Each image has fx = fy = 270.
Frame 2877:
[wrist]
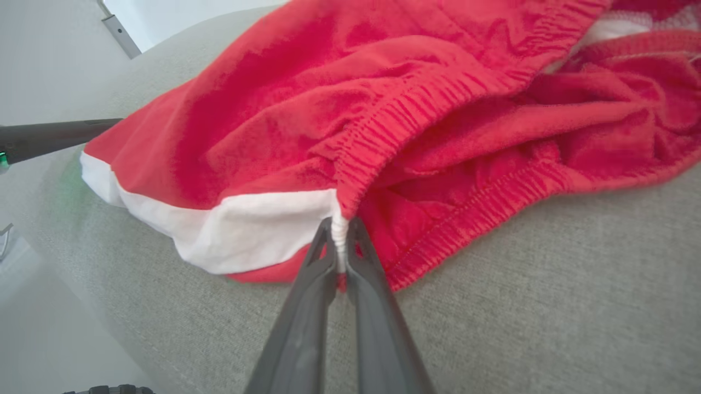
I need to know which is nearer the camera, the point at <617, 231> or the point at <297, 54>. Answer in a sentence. Pretty sure it's the point at <617, 231>.
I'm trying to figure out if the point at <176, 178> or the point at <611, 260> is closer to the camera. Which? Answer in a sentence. That would be the point at <611, 260>.
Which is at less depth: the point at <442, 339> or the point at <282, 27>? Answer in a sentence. I'd say the point at <442, 339>.
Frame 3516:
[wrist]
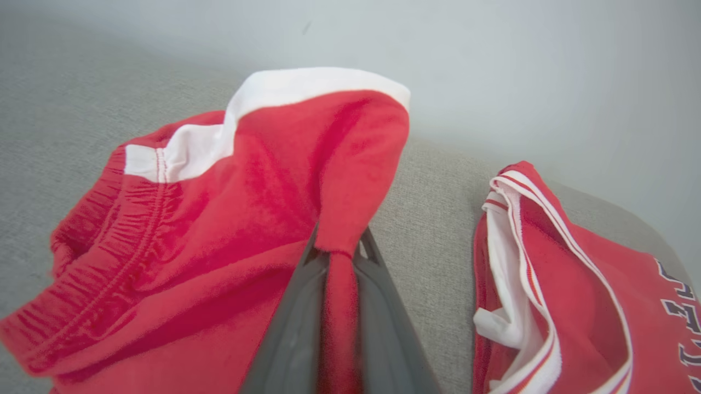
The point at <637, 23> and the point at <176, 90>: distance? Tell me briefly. About 17.5 inches.
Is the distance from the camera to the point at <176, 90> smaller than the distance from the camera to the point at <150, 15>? yes
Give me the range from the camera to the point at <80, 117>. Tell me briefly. Maybe 7.6 inches.
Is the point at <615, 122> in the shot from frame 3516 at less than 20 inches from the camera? yes
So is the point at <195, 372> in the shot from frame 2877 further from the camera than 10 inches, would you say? no
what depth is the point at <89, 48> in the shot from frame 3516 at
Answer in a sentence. The point at <89, 48> in the shot from frame 3516 sits about 9.8 inches away.
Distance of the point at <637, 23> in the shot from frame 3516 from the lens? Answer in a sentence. It's about 9.5 inches away.
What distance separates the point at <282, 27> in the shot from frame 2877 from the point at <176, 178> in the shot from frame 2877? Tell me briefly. About 3.7 inches, straight-line.
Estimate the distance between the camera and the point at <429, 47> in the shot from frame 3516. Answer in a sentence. The point at <429, 47> in the shot from frame 3516 sits about 12.4 inches away.
